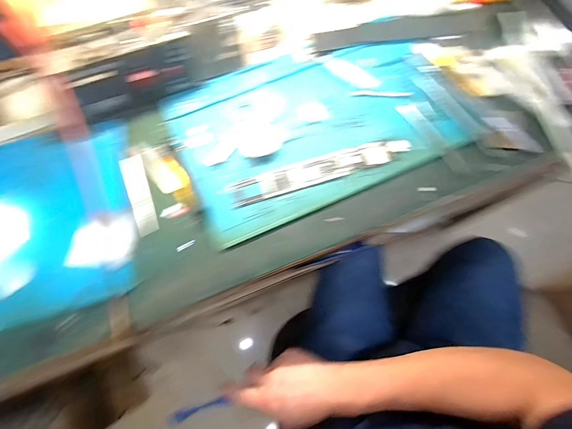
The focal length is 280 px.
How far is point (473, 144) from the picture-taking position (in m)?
0.350

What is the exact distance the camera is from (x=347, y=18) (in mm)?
455

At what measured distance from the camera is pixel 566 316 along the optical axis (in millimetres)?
890

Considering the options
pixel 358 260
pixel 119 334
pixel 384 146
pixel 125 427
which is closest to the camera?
pixel 119 334

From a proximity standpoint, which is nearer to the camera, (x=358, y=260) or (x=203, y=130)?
(x=203, y=130)

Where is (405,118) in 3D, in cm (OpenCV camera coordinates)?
(16.0, -12.8, 37.5)

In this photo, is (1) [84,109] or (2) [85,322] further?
(1) [84,109]

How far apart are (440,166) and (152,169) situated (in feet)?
1.218

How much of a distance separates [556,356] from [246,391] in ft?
3.909

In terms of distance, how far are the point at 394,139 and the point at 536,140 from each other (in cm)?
17.5

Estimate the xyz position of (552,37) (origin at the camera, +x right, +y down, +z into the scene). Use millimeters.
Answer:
(372, -247, 389)

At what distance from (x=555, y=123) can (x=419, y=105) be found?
0.164 meters

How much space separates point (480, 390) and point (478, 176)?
23.9cm

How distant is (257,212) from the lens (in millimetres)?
345

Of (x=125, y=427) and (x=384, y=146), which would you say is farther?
(x=125, y=427)

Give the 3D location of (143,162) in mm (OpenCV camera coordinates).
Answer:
(-192, -69, 375)

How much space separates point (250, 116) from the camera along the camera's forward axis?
1.255ft

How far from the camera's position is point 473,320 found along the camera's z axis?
2.174ft

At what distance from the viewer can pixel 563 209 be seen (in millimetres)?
435

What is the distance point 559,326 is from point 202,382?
130.8 centimetres

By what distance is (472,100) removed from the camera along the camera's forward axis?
382 mm

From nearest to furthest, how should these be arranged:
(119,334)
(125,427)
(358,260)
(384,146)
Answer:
(119,334), (384,146), (358,260), (125,427)

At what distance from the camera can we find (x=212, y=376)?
116.8 cm
